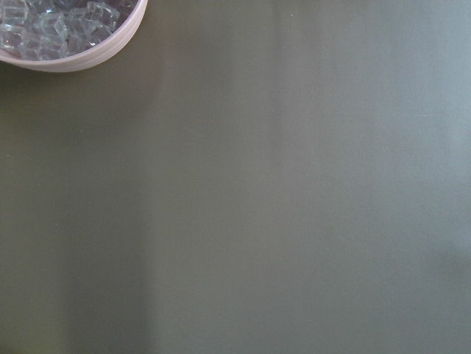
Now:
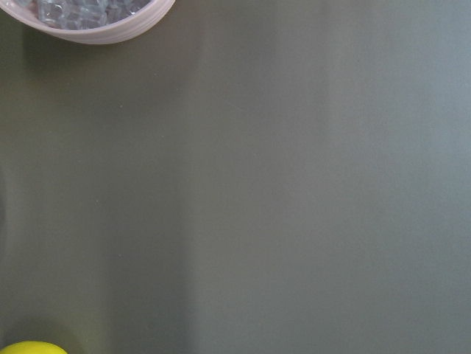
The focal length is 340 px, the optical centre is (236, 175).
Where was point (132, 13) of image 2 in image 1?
[91, 45]
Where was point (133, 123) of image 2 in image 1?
[93, 147]
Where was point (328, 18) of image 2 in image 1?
[281, 51]
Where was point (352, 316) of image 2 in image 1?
[305, 330]
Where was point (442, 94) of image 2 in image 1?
[384, 123]
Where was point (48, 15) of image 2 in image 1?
[7, 42]
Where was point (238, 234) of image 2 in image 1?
[197, 255]
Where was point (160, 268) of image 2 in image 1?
[119, 290]
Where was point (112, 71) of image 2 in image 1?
[72, 97]
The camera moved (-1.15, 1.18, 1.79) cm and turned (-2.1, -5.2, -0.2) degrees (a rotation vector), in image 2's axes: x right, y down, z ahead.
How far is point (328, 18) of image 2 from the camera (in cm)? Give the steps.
In image 1: (281, 51)
Lens distortion: small
With the camera's turn undone = (281, 51) rotated by (2.1, 5.2, 0.2) degrees = (314, 35)
Disparity in y = 35 - 18 = 17 px
Pixels from centre = 35 - 175 = -140 px
Depth = (focal length * move down - pixels from centre * move ahead) / disparity = (340 * 1.18 - (-140) * 1.79) / 17 = (401.2 - (-250.6)) / 17 = 651.8 / 17 = 38.3 cm
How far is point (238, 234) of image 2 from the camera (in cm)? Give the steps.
In image 1: (197, 255)
Lens distortion: small
With the camera's turn undone = (197, 255) rotated by (2.1, 5.2, 0.2) degrees = (228, 241)
Disparity in x = 228 - 238 = -10 px
Pixels from centre = 228 - 236 = -8 px
Depth = (focal length * move right - pixels from centre * move ahead) / disparity = (340 * (-1.15) - (-8) * 1.79) / (-10) = (-391 - (-14.32)) / (-10) = -376.68 / (-10) = 37.7 cm
